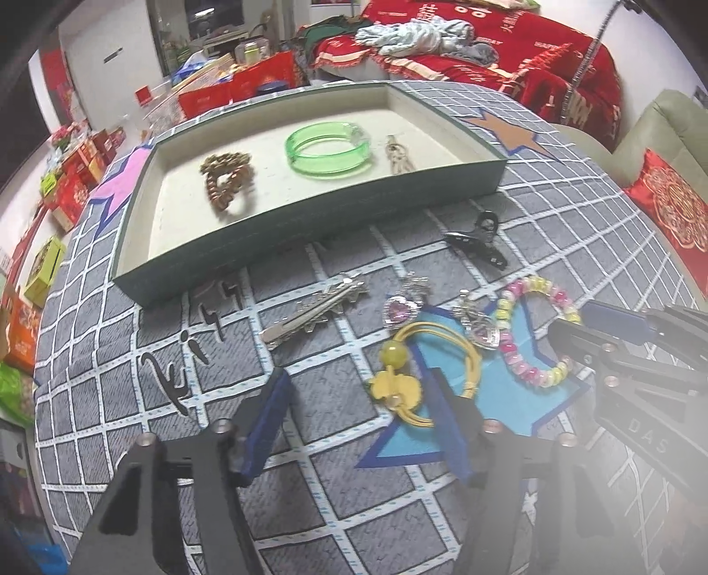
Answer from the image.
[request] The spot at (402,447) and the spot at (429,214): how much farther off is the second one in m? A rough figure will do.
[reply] It's 0.07 m farther away.
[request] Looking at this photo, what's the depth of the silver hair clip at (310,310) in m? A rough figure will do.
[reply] About 0.14 m.
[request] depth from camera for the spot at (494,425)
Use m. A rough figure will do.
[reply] The spot at (494,425) sits about 0.07 m away.
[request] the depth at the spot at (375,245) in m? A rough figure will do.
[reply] It's about 0.16 m away.
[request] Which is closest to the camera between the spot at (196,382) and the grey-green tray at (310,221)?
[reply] Going with the spot at (196,382).
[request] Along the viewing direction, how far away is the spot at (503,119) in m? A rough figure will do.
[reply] The camera is 0.30 m from the spot at (503,119).
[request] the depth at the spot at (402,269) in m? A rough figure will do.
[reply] The spot at (402,269) sits about 0.16 m away.
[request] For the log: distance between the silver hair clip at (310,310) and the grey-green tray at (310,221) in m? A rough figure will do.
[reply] It's about 0.05 m.
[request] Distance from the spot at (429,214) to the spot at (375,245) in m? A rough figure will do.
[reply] Approximately 0.05 m.
